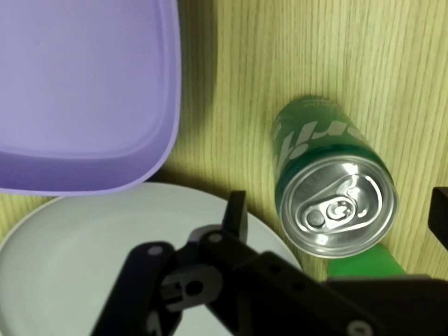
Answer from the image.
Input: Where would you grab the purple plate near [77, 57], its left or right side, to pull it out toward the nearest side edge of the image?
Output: left
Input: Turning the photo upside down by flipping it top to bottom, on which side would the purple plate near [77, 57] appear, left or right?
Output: left
